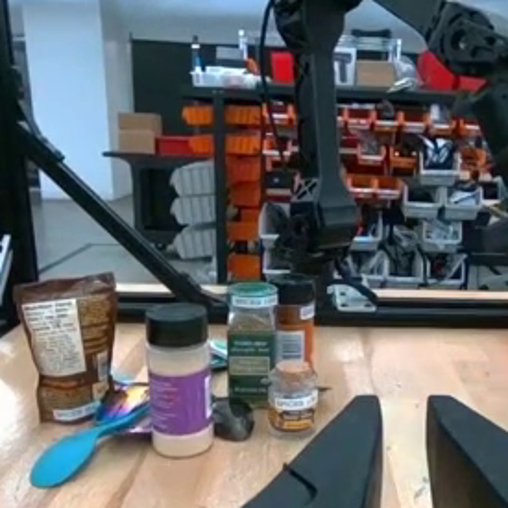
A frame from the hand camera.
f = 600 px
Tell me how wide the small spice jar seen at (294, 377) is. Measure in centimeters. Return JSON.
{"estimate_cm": 3.8}
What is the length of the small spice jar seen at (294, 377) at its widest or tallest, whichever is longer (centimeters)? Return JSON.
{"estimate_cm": 5.7}
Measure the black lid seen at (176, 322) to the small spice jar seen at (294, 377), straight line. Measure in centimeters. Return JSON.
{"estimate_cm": 10.5}
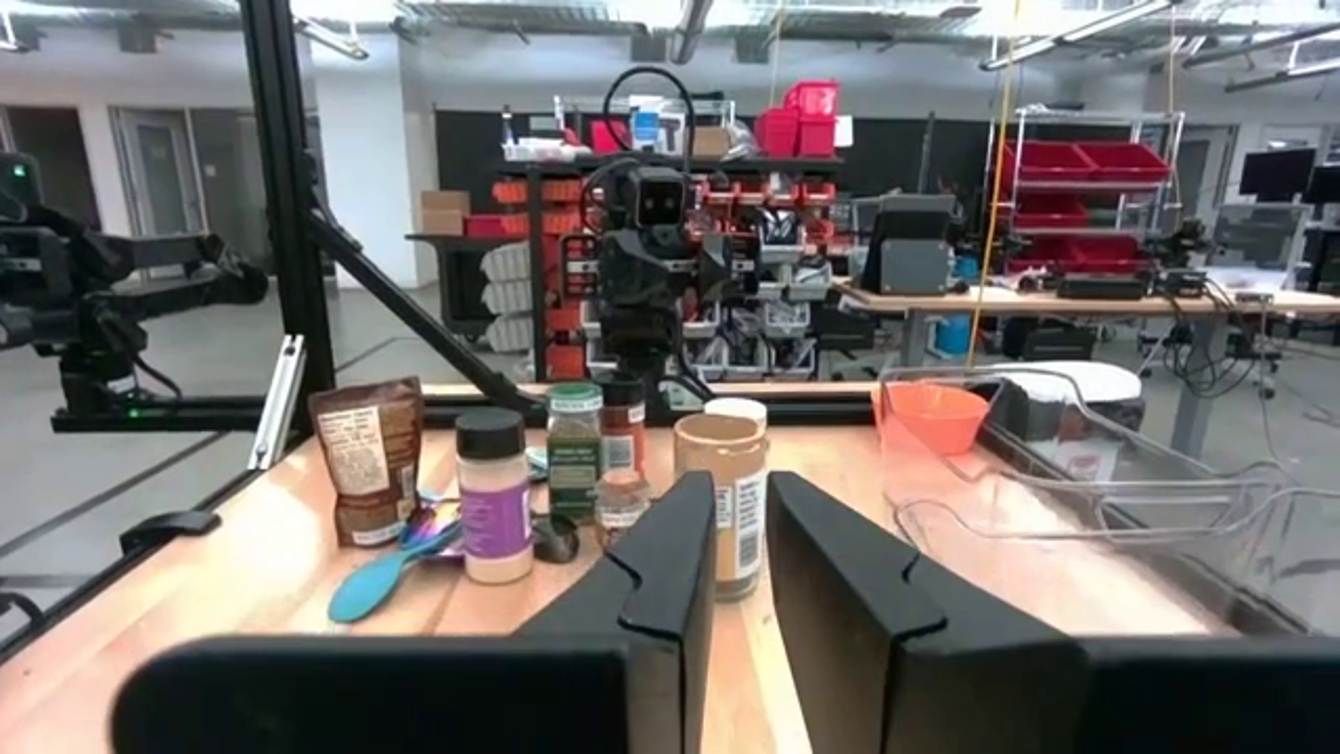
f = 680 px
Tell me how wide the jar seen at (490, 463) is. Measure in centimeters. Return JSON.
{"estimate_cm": 4.2}
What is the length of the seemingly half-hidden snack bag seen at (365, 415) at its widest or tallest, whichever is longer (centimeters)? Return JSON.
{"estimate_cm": 11.2}
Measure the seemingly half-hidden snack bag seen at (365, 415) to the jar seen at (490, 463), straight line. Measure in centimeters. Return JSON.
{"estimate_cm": 11.3}
